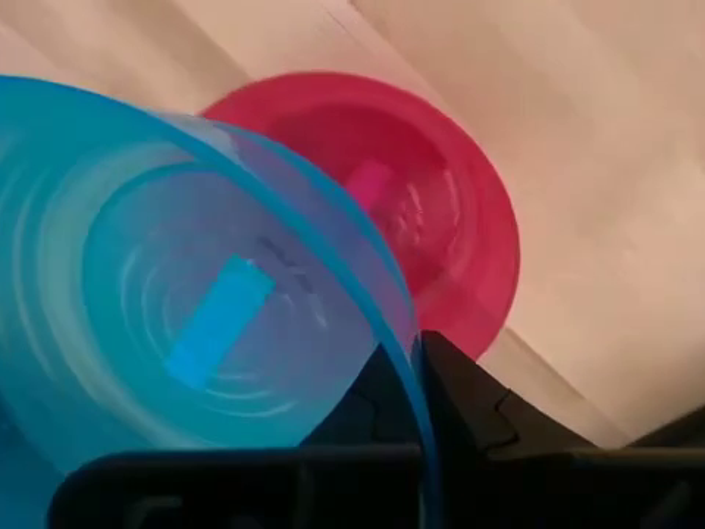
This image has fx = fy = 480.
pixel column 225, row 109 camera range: 17.5cm
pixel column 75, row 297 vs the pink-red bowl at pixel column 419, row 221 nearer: Pixel column 75, row 297
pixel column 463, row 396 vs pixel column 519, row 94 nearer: Pixel column 463, row 396
